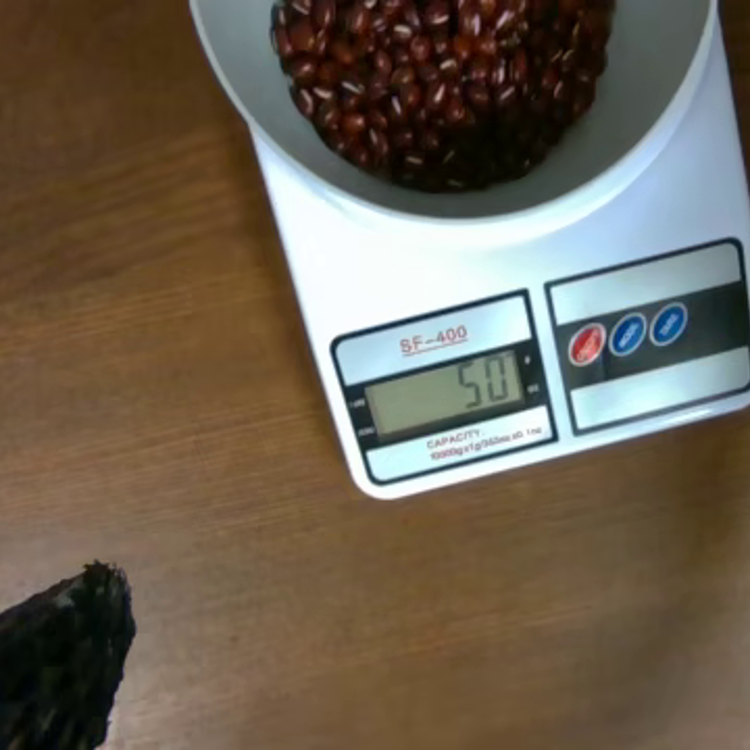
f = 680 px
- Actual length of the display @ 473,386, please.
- Approximately 0.051 m
